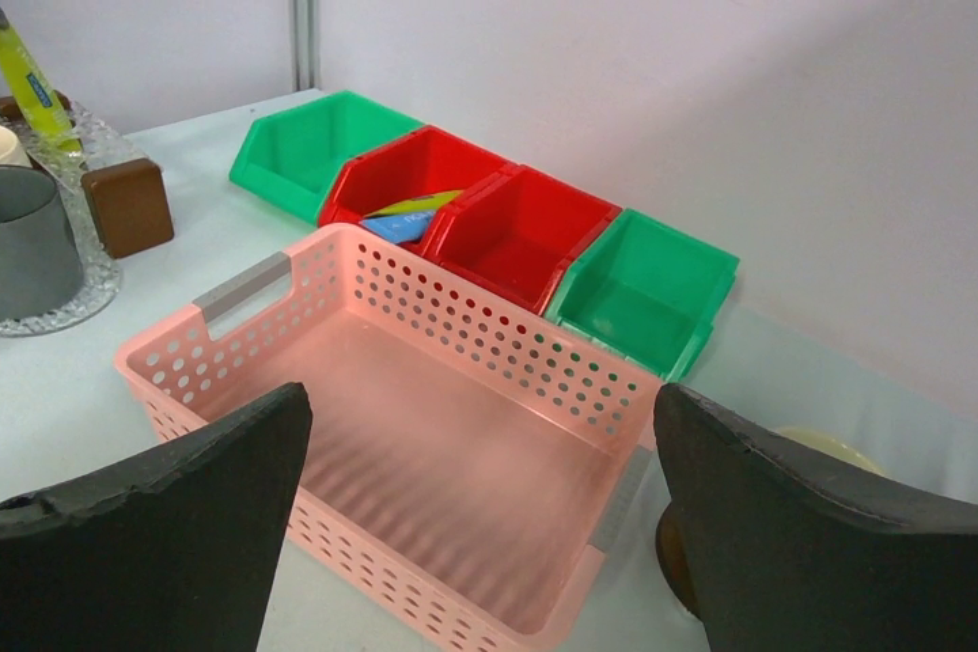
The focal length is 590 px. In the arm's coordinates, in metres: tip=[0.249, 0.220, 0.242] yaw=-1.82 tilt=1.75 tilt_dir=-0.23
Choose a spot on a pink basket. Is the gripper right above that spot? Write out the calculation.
Pink basket: pixel (482, 448)
Where the gripper would land: below the image
Error right in the image ~ 0.029 m
Error up in the image ~ 0.166 m
Image right, in the arm's axes = (cos(yaw), sin(yaw)) = (cos(-1.82), sin(-1.82)) = (-0.247, -0.969)
Image up, in the arm's axes = (-sin(yaw), cos(yaw)) = (0.969, -0.247)
Move = error right * image right + error up * image up = 0.029 * (-0.247, -0.969) + 0.166 * (0.969, -0.247) = (0.154, -0.069) m
Target = tip + move = (0.249, 0.220) + (0.154, -0.069) = (0.403, 0.151) m
Distance to move = sqrt(0.154**2 + (-0.069)**2) = 0.169 m
Lined up (within 0.02 m)? 0.169 >= 0.02, so no
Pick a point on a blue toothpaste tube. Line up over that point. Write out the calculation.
Blue toothpaste tube: pixel (402, 227)
Where the gripper would land: below the image
Error right in the image ~ -0.052 m
Error up in the image ~ 0.367 m
Image right, in the arm's axes = (cos(yaw), sin(yaw)) = (cos(-1.82), sin(-1.82)) = (-0.247, -0.969)
Image up, in the arm's axes = (-sin(yaw), cos(yaw)) = (0.969, -0.247)
Move = error right * image right + error up * image up = -0.052 * (-0.247, -0.969) + 0.367 * (0.969, -0.247) = (0.368, -0.040) m
Target = tip + move = (0.249, 0.220) + (0.368, -0.040) = (0.617, 0.180) m
Distance to move = sqrt(0.368**2 + (-0.040)**2) = 0.370 m
Lined up before moving (within 0.02 m)? 0.370 >= 0.02, so no
